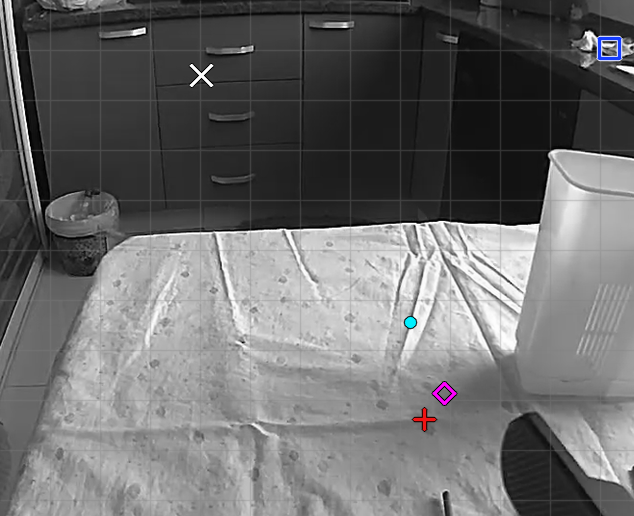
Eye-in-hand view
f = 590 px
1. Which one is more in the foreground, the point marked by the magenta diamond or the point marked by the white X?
the point marked by the magenta diamond
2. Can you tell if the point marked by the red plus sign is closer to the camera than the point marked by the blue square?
yes
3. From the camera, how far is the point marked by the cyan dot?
46.4 cm
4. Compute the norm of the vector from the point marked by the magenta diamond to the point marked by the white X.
161.2 cm
